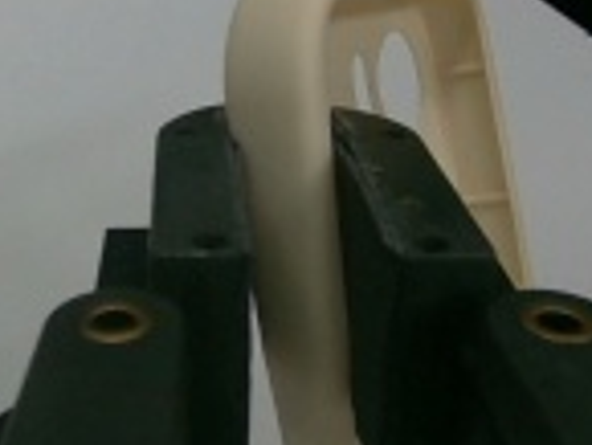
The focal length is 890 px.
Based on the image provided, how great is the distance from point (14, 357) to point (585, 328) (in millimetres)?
205

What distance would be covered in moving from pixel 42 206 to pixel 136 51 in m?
0.095

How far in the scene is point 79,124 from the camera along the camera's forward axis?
0.316 metres

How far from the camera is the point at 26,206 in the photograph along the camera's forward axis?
0.285 metres

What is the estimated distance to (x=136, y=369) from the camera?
0.066m

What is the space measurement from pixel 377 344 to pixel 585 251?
12.26 inches

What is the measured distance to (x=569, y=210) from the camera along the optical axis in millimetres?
389

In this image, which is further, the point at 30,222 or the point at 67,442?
the point at 30,222

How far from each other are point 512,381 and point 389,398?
17 mm

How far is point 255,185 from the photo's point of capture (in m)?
0.103

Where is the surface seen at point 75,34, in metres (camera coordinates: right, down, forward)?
(-0.089, -0.076, 0.346)

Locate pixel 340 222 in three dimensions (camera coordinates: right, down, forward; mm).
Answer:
(5, 0, 99)

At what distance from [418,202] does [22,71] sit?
0.874ft

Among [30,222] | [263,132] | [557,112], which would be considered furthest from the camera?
[557,112]

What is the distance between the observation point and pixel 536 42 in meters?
0.468

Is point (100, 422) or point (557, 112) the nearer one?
point (100, 422)

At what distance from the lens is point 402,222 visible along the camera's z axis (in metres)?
0.084

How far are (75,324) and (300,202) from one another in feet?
0.115

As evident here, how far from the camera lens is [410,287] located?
0.079 meters

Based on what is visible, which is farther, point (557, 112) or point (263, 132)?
point (557, 112)

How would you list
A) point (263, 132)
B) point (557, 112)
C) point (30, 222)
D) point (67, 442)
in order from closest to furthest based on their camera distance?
point (67, 442) → point (263, 132) → point (30, 222) → point (557, 112)

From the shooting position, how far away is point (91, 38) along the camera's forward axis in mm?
349

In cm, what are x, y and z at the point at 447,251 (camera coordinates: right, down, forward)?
(1.3, 0.2, 8.1)
